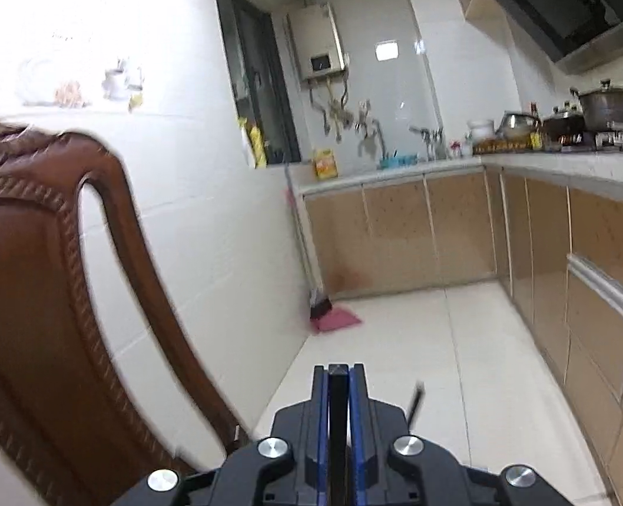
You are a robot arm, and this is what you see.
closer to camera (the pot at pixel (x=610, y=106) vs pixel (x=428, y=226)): The pot at pixel (x=610, y=106).
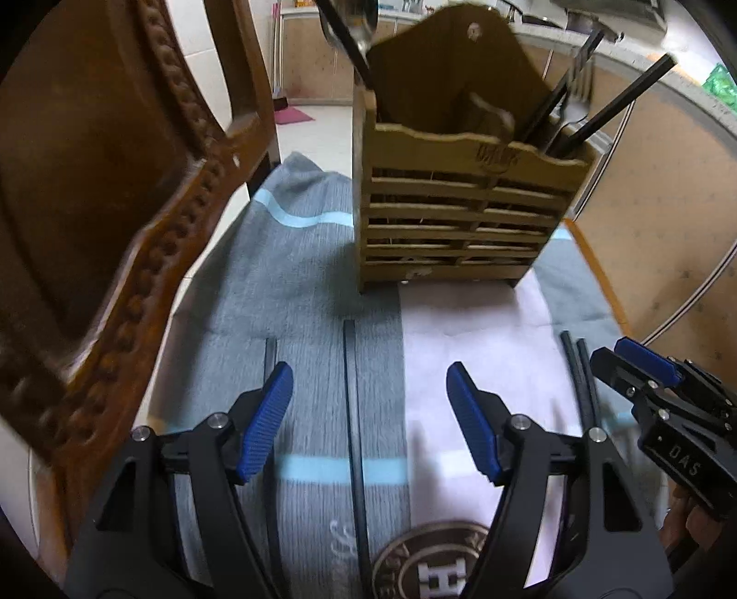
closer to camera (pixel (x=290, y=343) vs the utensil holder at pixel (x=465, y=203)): The utensil holder at pixel (x=465, y=203).
